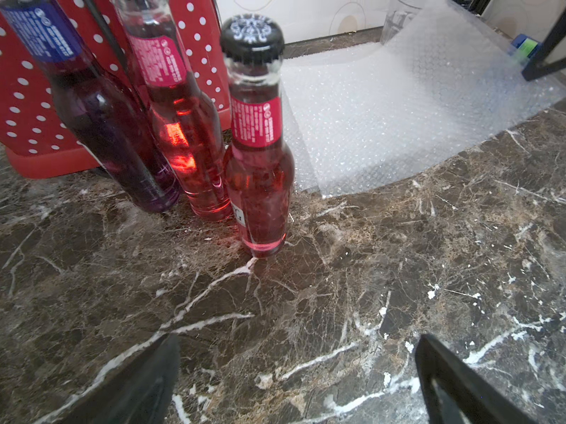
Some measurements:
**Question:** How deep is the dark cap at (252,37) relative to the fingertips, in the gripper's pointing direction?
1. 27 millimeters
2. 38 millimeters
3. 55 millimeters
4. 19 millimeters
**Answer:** 3

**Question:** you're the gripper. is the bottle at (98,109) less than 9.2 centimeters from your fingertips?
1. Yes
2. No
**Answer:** 2

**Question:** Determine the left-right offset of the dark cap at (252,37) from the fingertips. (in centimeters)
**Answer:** 1.9 centimeters to the left

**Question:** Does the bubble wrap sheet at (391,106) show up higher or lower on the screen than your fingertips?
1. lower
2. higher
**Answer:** 2

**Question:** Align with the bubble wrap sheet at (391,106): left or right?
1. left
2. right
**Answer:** 2

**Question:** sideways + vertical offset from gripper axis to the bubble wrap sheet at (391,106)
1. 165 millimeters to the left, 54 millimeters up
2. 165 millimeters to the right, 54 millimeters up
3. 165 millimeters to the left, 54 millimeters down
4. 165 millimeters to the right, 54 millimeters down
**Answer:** 2

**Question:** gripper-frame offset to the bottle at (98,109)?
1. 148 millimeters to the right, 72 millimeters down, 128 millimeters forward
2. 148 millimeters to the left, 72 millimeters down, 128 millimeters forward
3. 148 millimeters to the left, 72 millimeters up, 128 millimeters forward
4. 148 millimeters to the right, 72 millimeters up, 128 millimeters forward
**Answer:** 3

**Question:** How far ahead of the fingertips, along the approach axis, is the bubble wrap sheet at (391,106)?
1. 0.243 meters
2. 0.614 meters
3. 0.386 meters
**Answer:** 3

